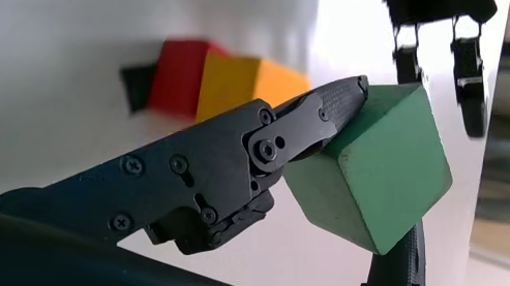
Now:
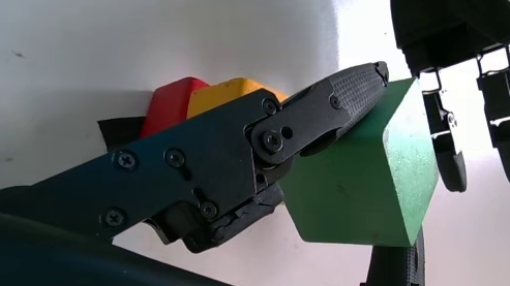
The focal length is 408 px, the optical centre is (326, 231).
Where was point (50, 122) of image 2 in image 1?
[79, 70]
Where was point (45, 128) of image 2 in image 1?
[75, 76]
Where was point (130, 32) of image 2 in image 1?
out of view
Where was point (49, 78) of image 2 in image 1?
[75, 30]
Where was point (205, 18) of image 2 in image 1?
out of view
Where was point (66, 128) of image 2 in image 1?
[92, 76]
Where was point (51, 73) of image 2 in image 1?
[77, 25]
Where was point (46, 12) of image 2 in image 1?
out of view
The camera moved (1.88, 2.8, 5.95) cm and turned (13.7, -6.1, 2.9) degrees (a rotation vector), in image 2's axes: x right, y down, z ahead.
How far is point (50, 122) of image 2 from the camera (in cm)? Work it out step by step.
Same point in image 1: (79, 70)
Lens distortion: small
Corrected for the turn = (79, 70) rotated by (-13.7, 6.1, -2.9) degrees = (142, 190)
Parallax in x = 142 − 50 = 92 px
Pixels from centre = 142 − 326 = -184 px
Depth = (focal length × move right − pixels from centre × move ahead) / parallax = (408 × 1.88 − (-184) × 5.95) / 92 = (767.04 − (-1094.8)) / 92 = 1861.84 / 92 = 20.2 cm
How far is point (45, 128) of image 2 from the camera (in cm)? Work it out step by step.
Same point in image 1: (75, 76)
Lens distortion: small
Corrected for the turn = (75, 76) rotated by (-13.7, 6.1, -2.9) degrees = (138, 196)
Parallax in x = 138 − 45 = 93 px
Pixels from centre = 138 − 326 = -188 px
Depth = (focal length × move right − pixels from centre × move ahead) / parallax = (408 × 1.88 − (-188) × 5.95) / 93 = (767.04 − (-1118.6)) / 93 = 1885.64 / 93 = 20.3 cm
